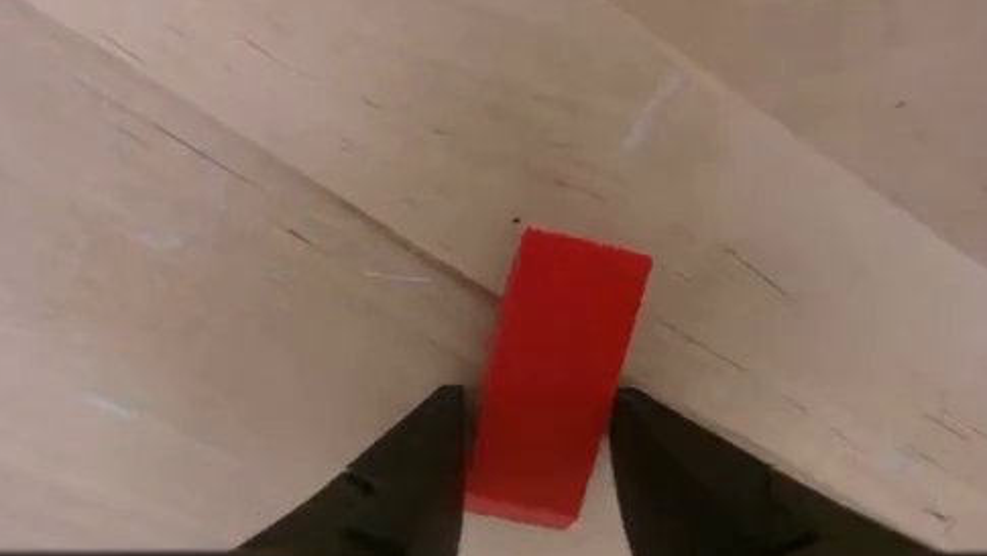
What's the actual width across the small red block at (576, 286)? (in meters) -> 0.020
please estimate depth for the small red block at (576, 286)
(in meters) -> 0.100
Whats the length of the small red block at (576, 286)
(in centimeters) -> 4.6
